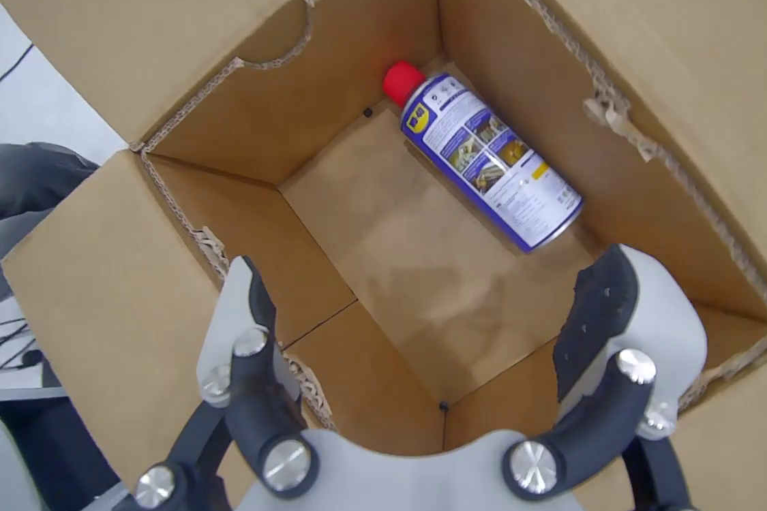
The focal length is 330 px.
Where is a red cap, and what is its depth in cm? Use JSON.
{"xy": [403, 84], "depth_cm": 27.7}
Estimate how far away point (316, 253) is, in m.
0.318
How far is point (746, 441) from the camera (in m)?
0.150
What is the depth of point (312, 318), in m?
0.238
